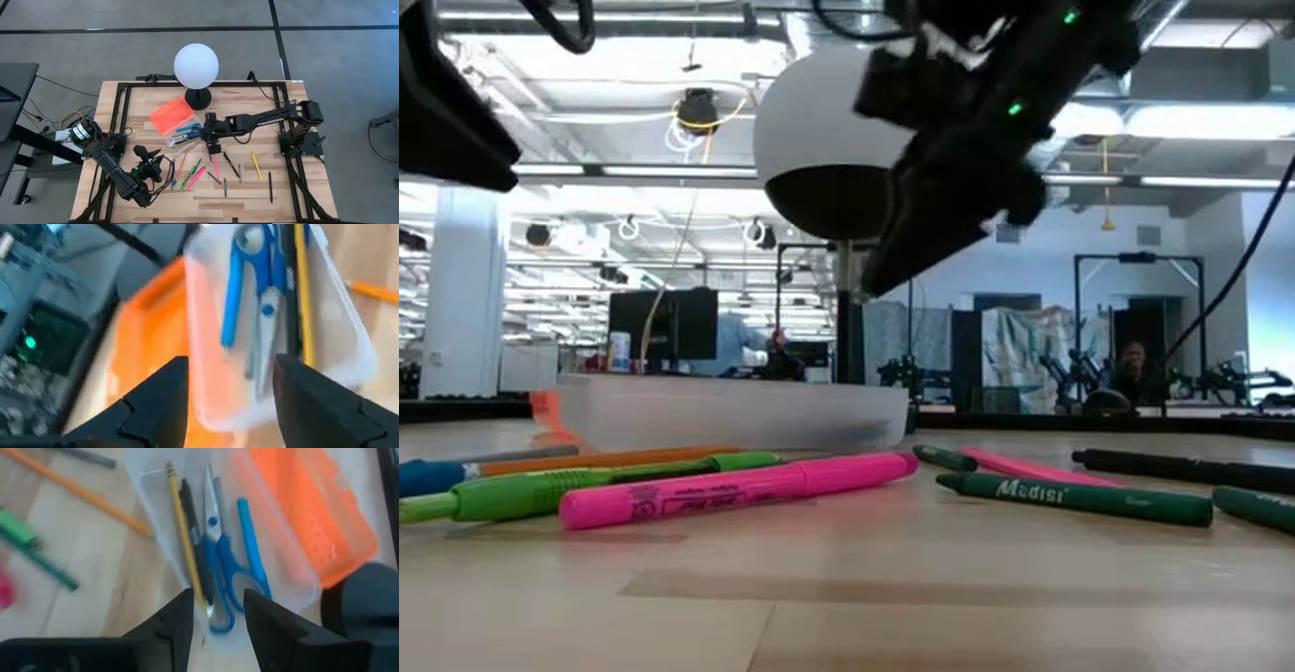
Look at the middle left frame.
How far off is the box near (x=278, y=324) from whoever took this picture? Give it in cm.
28.9 centimetres

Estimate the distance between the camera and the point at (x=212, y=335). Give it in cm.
32.5 centimetres

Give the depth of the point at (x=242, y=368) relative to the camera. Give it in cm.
29.7 centimetres

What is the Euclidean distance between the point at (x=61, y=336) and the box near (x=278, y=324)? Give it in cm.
286.2 centimetres

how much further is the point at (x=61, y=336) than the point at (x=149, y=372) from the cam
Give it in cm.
248.1 centimetres

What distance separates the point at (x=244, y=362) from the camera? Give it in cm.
29.9 centimetres

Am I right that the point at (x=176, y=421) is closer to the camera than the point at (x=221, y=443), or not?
yep

